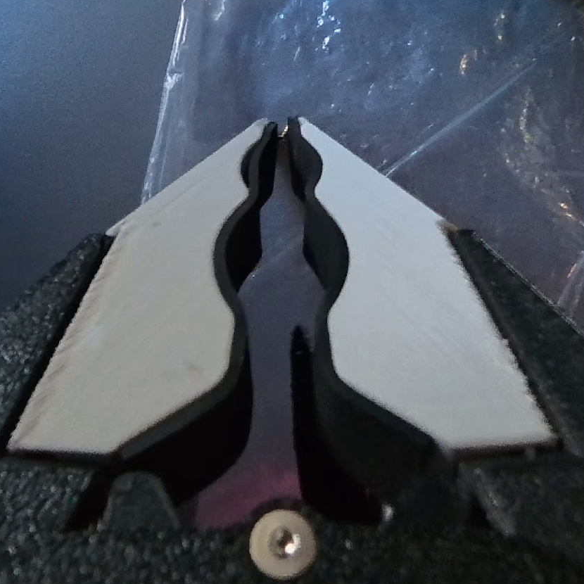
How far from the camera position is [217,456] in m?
0.079

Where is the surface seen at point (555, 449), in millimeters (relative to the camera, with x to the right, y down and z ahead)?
(29, 17, 68)

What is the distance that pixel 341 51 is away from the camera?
0.481 feet

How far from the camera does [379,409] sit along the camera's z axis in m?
0.071

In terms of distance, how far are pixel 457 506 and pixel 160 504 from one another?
0.030 m

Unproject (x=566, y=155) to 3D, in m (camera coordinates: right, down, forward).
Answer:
(0.072, -0.037, 0.146)

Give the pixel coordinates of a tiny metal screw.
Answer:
[286, 129]

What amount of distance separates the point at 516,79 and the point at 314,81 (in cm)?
5.5

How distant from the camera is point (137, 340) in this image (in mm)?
79

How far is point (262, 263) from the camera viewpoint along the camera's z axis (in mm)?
152

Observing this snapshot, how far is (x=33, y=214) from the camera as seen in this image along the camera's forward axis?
0.508ft

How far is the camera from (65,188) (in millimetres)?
154

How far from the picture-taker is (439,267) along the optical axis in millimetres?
89
